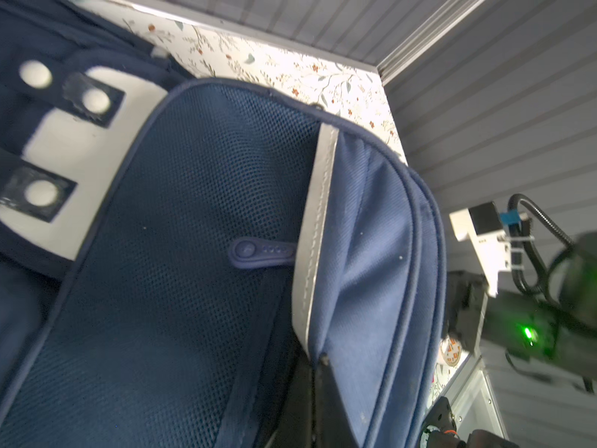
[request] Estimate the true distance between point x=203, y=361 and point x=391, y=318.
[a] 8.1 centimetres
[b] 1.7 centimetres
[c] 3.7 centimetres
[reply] a
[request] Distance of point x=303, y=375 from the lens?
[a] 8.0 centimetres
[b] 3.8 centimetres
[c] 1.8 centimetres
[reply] a
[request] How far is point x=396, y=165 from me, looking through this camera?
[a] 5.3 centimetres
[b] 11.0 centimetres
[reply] b
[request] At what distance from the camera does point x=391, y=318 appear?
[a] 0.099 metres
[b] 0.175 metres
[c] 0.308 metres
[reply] a
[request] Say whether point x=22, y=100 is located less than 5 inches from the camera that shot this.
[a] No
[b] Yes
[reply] a
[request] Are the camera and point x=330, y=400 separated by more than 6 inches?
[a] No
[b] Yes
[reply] a
